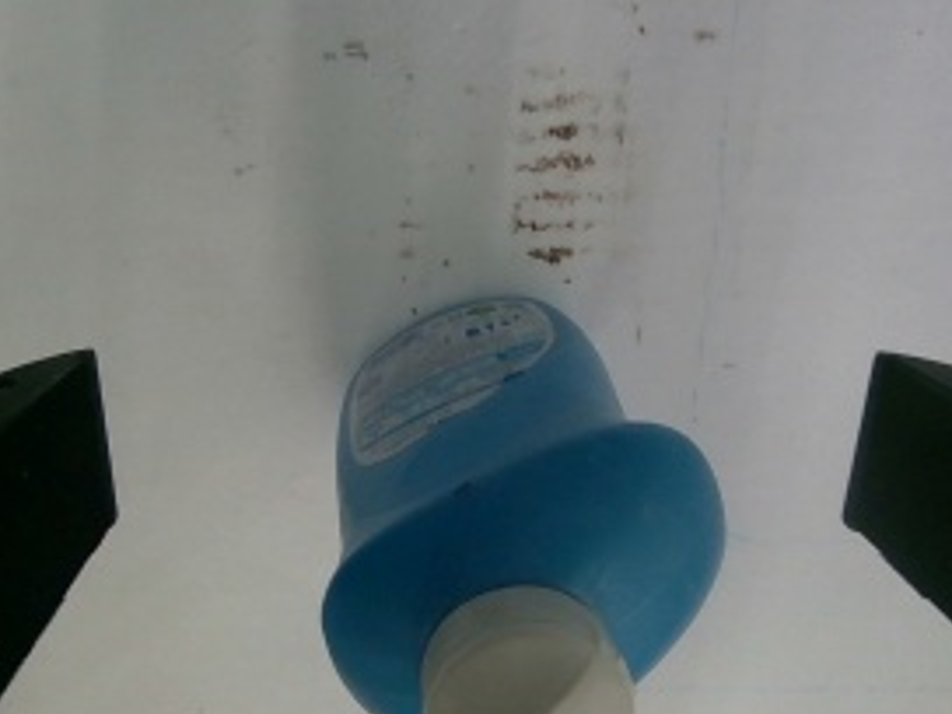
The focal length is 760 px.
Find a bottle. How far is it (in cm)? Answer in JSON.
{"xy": [533, 519], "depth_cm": 13.7}
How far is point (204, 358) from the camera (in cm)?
29.6
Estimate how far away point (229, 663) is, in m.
0.33
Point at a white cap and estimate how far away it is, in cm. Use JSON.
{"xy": [526, 684], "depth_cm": 11.0}
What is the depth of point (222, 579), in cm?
31.7
